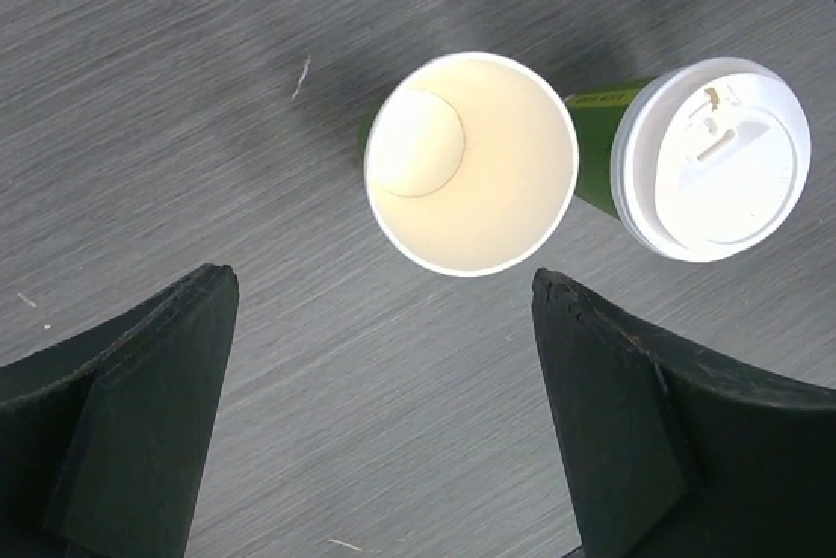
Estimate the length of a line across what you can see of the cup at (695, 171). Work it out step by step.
Physical size ≈ 8.5 cm
Edges: (669, 73), (718, 259)
Size in the image = √((718 − 669)² + (259 − 73)²) = 192 px
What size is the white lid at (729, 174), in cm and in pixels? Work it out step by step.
Physical size ≈ 7.4 cm
Edges: (712, 248), (754, 73)
Size in the image = √((754 − 712)² + (248 − 73)²) = 180 px
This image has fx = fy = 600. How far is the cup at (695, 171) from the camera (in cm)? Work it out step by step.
Depth = focal length × physical size / size in the image = 600 × 8.5 / 192 = 26.6 cm
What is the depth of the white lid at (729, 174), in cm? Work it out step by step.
Depth = focal length × physical size / size in the image = 600 × 7.4 / 180 = 24.7 cm
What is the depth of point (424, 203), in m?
0.327
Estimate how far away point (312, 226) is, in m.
0.336
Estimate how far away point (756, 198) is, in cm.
25.4
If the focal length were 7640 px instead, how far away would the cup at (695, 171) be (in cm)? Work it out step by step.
Depth = focal length × physical size / size in the image = 7640 × 8.5 / 192 = 338.2 cm
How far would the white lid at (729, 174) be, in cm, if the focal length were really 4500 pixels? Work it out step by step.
Depth = focal length × physical size / size in the image = 4500 × 7.4 / 180 = 185.0 cm
